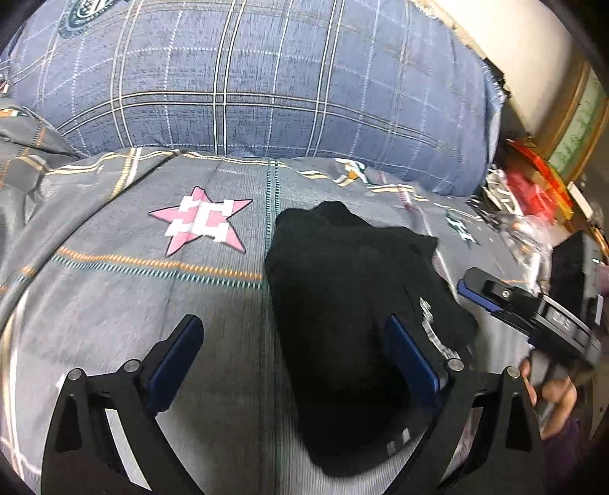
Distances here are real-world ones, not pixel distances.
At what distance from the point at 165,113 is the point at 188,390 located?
33.5cm

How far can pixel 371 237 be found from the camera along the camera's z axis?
170mm

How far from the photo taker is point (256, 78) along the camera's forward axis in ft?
0.89

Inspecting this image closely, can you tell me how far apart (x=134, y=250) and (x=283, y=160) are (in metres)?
0.26

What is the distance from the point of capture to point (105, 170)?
213 mm

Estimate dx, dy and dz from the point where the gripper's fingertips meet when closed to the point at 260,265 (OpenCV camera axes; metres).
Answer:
(-0.027, -0.021, 0.069)

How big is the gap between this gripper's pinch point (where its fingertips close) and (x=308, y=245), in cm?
5.0

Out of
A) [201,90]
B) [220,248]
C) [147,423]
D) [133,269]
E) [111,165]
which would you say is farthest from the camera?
[201,90]

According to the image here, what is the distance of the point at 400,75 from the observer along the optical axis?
32.0 centimetres

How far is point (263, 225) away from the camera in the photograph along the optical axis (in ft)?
0.76

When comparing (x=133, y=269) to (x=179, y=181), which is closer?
(x=133, y=269)

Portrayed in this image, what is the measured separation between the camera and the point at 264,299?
18.0 centimetres

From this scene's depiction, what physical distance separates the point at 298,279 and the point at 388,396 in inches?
3.50

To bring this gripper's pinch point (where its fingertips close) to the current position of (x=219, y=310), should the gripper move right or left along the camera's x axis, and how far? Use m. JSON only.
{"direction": "left", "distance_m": 0.054}

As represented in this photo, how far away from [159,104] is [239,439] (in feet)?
1.25

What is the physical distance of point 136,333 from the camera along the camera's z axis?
13.1 centimetres

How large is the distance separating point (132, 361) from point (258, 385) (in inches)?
3.65

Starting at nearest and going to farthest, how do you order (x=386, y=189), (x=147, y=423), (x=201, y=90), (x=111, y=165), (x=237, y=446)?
1. (x=147, y=423)
2. (x=237, y=446)
3. (x=111, y=165)
4. (x=201, y=90)
5. (x=386, y=189)

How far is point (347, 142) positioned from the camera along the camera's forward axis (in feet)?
1.25

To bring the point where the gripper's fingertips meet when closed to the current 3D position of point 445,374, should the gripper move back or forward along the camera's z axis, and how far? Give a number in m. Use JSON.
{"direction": "back", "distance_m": 0.070}

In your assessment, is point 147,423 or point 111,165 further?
point 111,165

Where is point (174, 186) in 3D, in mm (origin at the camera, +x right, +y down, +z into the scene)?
(-135, -72, 239)

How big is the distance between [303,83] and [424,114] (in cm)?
27.6

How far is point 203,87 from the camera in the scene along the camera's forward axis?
0.830 ft

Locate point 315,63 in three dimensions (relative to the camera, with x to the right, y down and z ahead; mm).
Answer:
(35, -288, 278)

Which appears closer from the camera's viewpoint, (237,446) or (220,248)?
(237,446)

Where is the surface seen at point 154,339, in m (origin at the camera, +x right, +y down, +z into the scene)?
(-0.095, 0.062, 0.133)
